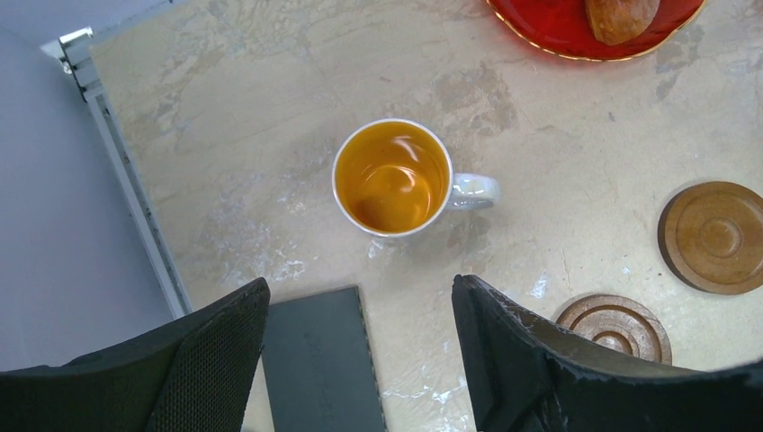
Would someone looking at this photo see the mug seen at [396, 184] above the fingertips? yes
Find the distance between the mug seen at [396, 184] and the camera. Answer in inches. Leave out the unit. 15.4
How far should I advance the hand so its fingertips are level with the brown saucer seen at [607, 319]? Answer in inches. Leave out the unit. 3.7
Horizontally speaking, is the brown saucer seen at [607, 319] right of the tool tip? yes
